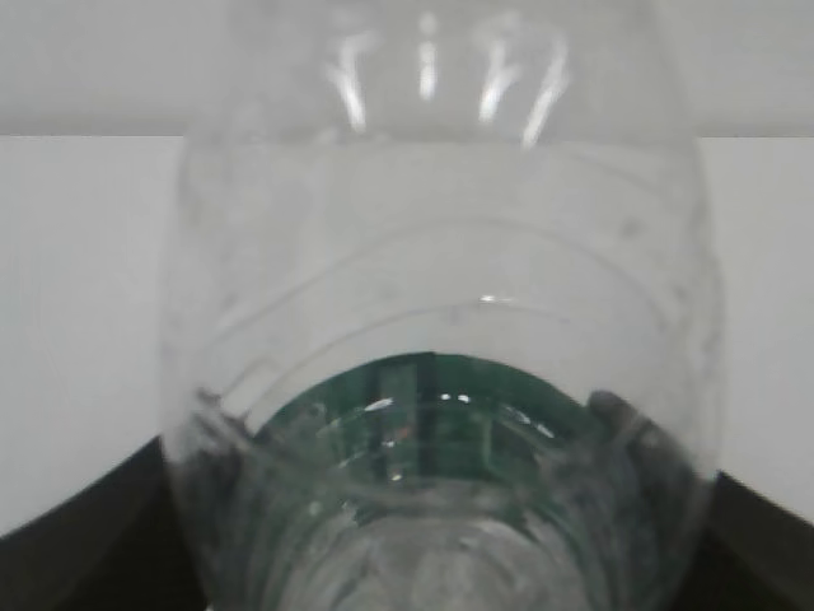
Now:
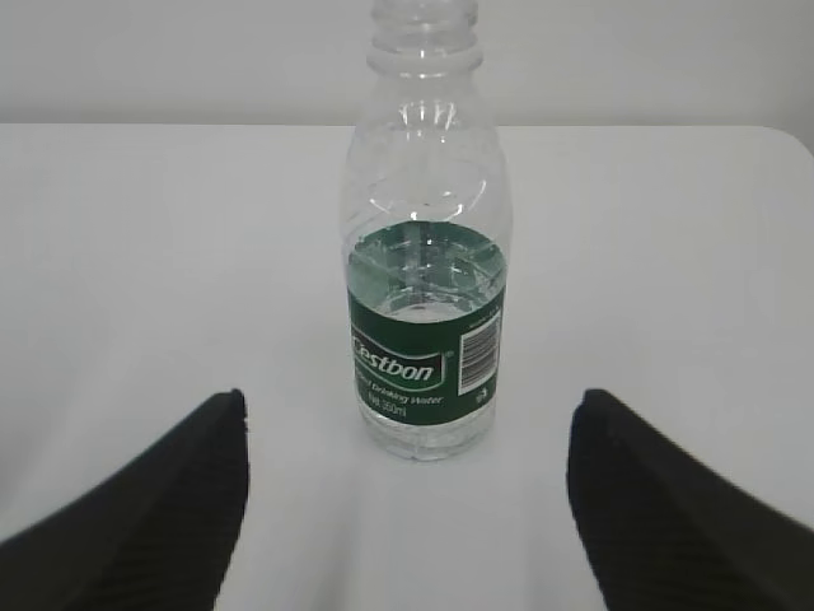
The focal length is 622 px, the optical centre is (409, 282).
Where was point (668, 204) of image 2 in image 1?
[794, 251]
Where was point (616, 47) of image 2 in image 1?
[691, 24]
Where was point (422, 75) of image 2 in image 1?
out of view
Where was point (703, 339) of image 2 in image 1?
out of view
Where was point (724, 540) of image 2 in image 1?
on the gripper
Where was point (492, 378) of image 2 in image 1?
out of view
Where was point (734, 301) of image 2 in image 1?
out of view
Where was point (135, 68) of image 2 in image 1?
[27, 57]
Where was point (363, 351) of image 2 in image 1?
out of view
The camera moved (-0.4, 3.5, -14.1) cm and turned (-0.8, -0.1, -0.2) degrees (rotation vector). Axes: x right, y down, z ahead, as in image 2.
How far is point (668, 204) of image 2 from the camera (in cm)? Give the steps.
Match in image 1: (794, 251)
Lens distortion: small
Corrected for the turn = (794, 251) rotated by (0.8, 0.1, 0.2) degrees = (796, 244)
Shift in x = 796 - 668 = 128 px
Pixels from centre = 796 - 409 = 387 px
Depth = (focal length · move right - pixels from centre · move ahead) / shift = (622 · (-0.4) - 387 · (-14.1)) / 128 = (-248.8 - (-5456.7)) / 128 = 5207.9 / 128 = 40.7 cm
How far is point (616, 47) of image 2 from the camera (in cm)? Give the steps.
Match in image 1: (691, 24)
Lens distortion: small
Corrected for the turn = (691, 24) rotated by (0.8, 0.1, 0.2) degrees = (695, 15)
Shift in x = 695 - 616 = 79 px
Pixels from centre = 695 - 409 = 286 px
Depth = (focal length · move right - pixels from centre · move ahead) / shift = (622 · (-0.4) - 286 · (-14.1)) / 79 = (-248.8 - (-4032.6)) / 79 = 3783.8 / 79 = 47.9 cm
